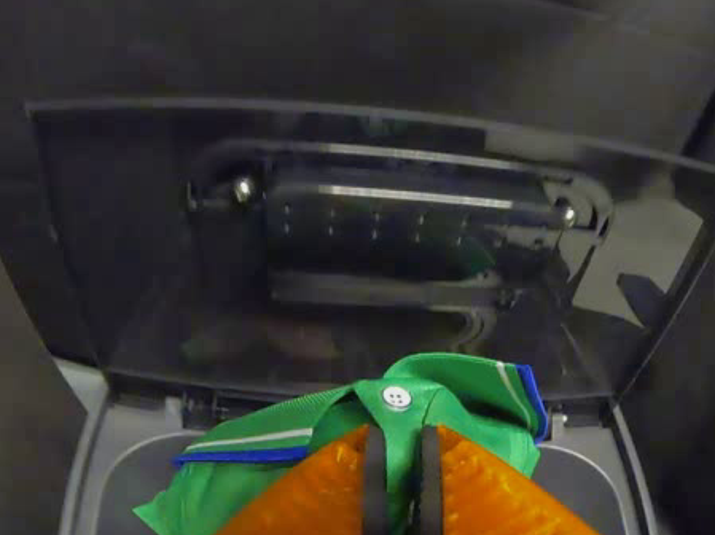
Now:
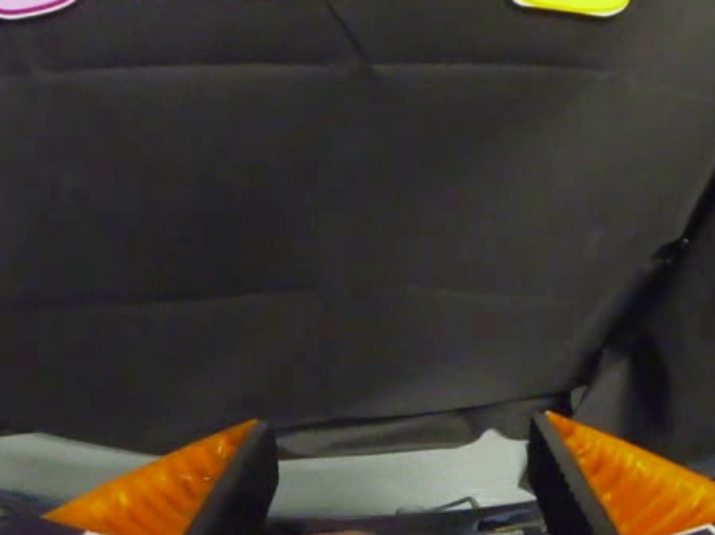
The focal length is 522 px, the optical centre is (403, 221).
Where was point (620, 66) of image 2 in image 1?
[613, 11]
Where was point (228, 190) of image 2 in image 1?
[276, 69]
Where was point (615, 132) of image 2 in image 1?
[607, 64]
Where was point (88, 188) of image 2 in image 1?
[154, 56]
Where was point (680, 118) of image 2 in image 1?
[665, 61]
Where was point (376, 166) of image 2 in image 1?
[403, 63]
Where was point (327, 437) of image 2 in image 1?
hidden
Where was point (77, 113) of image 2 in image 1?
out of view
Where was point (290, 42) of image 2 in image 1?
out of view
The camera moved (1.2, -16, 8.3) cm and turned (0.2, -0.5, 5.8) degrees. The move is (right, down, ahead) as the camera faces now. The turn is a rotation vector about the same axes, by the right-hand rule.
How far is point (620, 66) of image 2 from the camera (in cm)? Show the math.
In image 1: (613, 11)
Lens distortion: too large to triangulate
Depth ~ 53.6 cm
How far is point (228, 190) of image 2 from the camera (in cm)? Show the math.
In image 1: (276, 69)
Lens distortion: too large to triangulate
Depth ~ 53.5 cm
